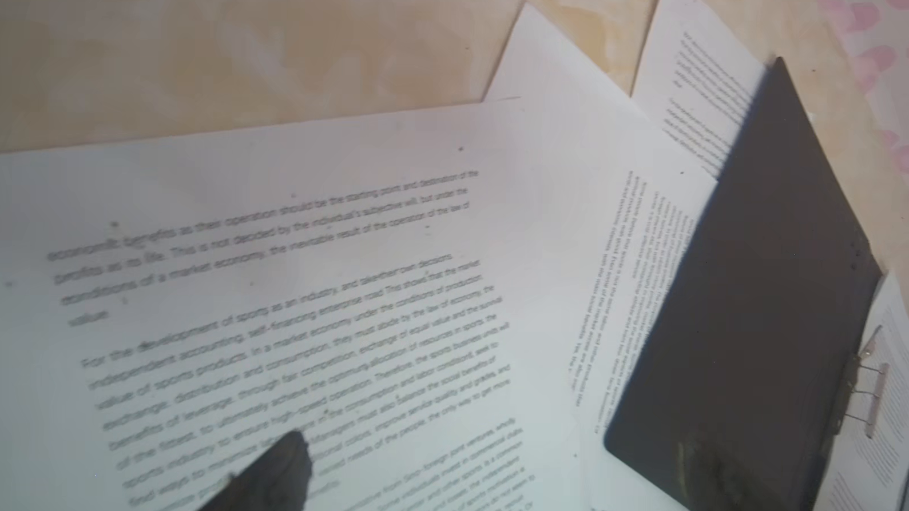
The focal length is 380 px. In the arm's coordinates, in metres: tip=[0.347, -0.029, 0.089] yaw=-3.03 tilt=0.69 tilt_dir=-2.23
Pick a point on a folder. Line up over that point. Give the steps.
Folder: at (752, 343)
Where the gripper would land: (395, 364)
Gap right in the picture ≈ 0.273 m
Gap up in the picture ≈ -0.027 m (measured in the arm's xy plane; from this camera angle, the point appears above the landing spot)
Picture right, in the arm's axes = (cos(yaw), sin(yaw)) = (cos(-3.03), sin(-3.03)) = (-0.994, -0.111)
Picture up, in the arm's axes = (-sin(yaw), cos(yaw)) = (0.111, -0.994)
Move = gap right * picture right + gap up * picture up = 0.273 * (-0.994, -0.111) + (-0.027) * (0.111, -0.994) = (-0.274, -0.003) m
Target = tip + move = (0.347, -0.029) + (-0.274, -0.003) = (0.073, -0.032) m
Distance to move = sqrt((-0.274)^2 + (-0.003)^2) = 0.274 m
Lined up before the move (within 0.02 m)? 0.274 >= 0.02, so no
